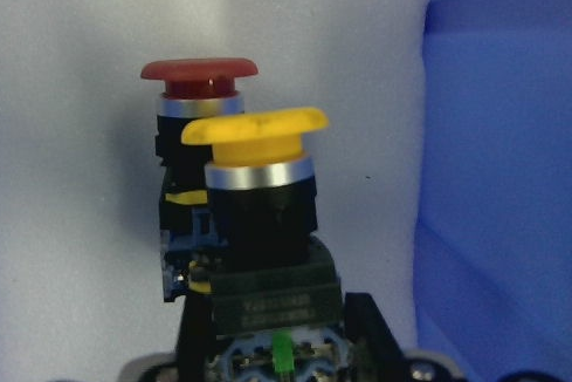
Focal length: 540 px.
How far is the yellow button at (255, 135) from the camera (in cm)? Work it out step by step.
Physical size ≈ 1.3 cm
Edge pixels: (253, 114), (258, 164)
Apparent size = √((258 − 253)² + (164 − 114)²) = 50 px
Distance = focal length × physical size / apparent size = 540 × 1.3 / 50 = 14.0 cm
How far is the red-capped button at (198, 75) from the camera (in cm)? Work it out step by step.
Physical size ≈ 1.3 cm
Edge pixels: (198, 59), (199, 99)
Apparent size = √((199 − 198)² + (99 − 59)²) = 40 px
Distance = focal length × physical size / apparent size = 540 × 1.3 / 40 = 17.6 cm
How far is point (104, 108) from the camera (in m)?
0.21
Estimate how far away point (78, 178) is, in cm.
21.3
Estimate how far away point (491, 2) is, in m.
0.17
